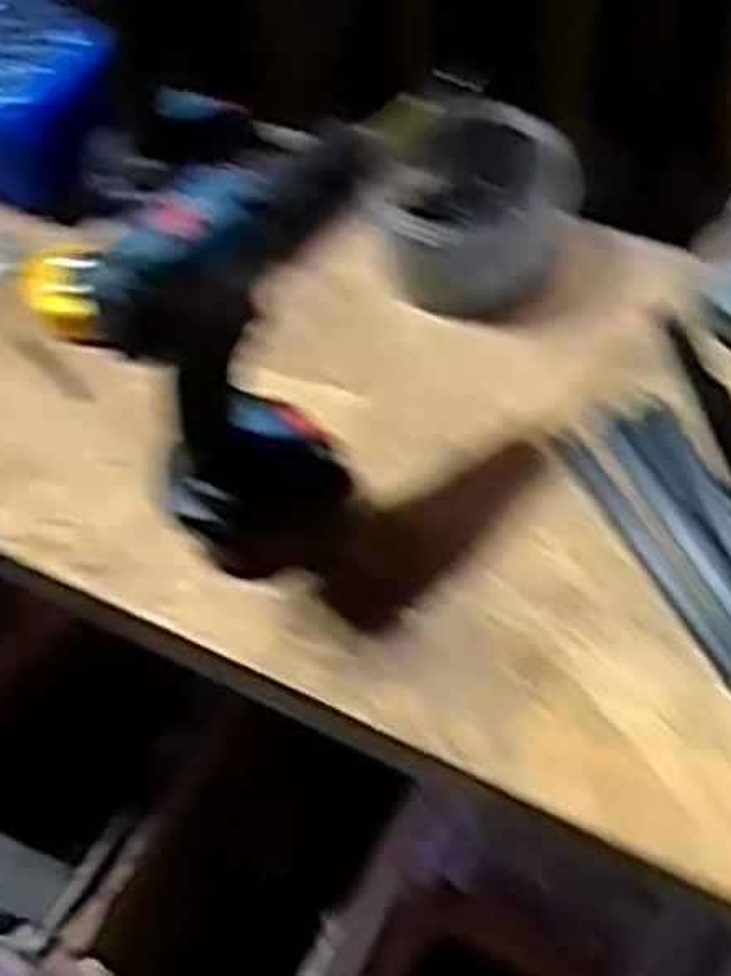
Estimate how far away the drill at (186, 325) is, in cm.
65.1
